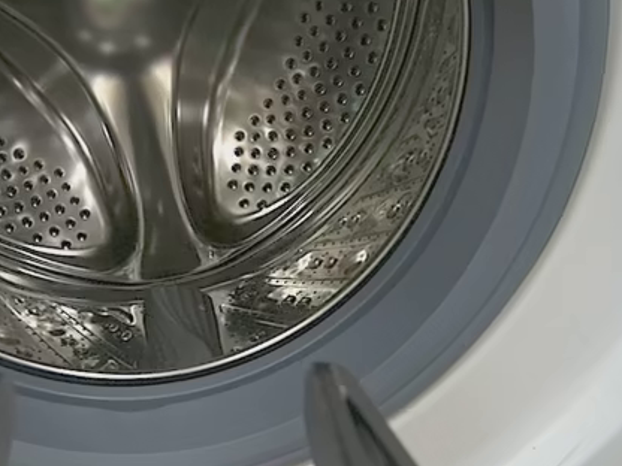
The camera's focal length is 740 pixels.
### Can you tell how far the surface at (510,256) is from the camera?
296 mm

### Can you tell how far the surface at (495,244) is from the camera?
292 mm

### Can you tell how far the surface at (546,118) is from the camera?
269 mm

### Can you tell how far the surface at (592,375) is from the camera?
334 mm

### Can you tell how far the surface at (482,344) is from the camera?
318 mm

